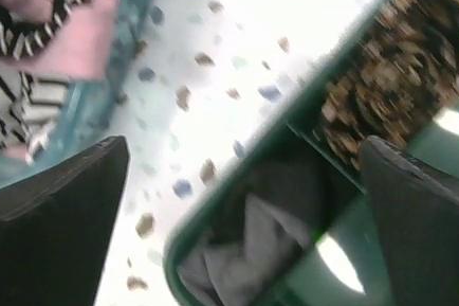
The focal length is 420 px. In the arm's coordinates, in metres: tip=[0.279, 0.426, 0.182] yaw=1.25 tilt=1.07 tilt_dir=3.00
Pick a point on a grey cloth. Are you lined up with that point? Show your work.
Grey cloth: pixel (263, 232)
Going straight down, the gripper lands at: (297, 153)
Gap right in the image ≈ -0.019 m
Gap up in the image ≈ -0.045 m
Image right, in the arm's axes = (cos(yaw), sin(yaw)) = (cos(1.25), sin(1.25)) = (0.315, 0.949)
Image up, in the arm's axes = (-sin(yaw), cos(yaw)) = (-0.949, 0.315)
Move = gap right * image right + gap up * image up = -0.019 * (0.315, 0.949) + (-0.045) * (-0.949, 0.315) = (0.037, -0.032) m
New position = tip + move = (0.279, 0.426) + (0.037, -0.032) = (0.316, 0.394) m
Length of the move = sqrt(0.037^2 + (-0.032)^2) = 0.049 m
Lined up (within 0.02 m)? 0.049 >= 0.02, so no
